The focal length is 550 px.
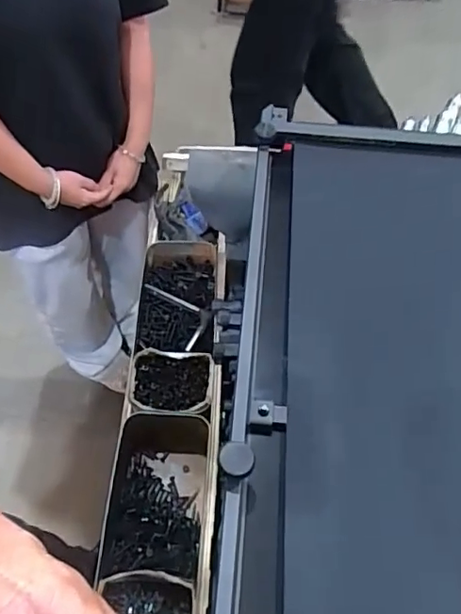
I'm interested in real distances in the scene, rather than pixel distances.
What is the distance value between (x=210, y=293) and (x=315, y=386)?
0.912 feet

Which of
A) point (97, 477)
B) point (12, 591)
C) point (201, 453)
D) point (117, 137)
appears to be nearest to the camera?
point (12, 591)

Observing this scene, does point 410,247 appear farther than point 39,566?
Yes

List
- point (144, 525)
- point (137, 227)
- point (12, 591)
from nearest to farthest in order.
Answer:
point (12, 591)
point (144, 525)
point (137, 227)

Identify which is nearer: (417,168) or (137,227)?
(417,168)

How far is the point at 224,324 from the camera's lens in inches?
33.53

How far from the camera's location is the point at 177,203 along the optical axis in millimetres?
1037

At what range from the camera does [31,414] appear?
1427 millimetres

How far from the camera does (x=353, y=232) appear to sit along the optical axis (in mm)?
858

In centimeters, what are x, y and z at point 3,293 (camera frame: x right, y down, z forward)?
(-68.7, -4.1, 163.0)

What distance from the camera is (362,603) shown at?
1.749 feet

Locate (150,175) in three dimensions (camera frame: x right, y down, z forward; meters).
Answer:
(-0.153, -0.250, 1.031)

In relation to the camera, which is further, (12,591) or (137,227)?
(137,227)

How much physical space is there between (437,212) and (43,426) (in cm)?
102.8

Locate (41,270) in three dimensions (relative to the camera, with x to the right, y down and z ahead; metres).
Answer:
(-0.370, -0.070, 1.053)

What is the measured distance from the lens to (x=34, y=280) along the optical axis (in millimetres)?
1108

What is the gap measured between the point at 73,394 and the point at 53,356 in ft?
0.429

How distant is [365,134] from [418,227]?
0.582 ft

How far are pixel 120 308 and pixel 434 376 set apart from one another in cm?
78.6

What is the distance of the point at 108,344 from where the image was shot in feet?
4.845

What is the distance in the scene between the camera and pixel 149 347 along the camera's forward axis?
0.866m

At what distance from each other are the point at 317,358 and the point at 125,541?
1.547ft

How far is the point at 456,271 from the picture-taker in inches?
33.84
